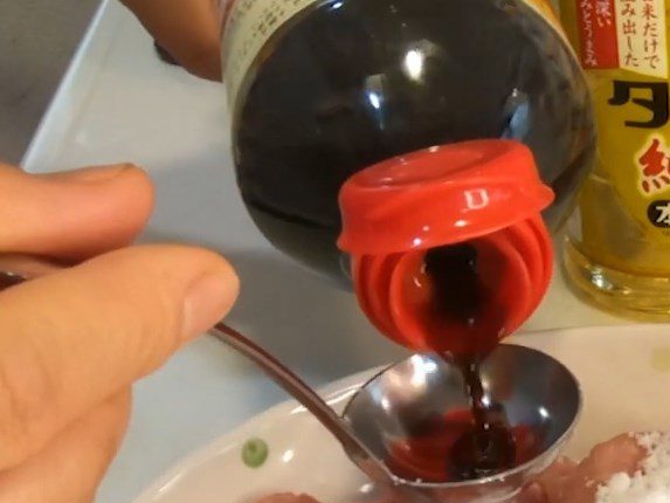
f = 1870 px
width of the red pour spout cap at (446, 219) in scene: 36mm
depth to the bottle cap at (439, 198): 310mm
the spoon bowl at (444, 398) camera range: 368mm
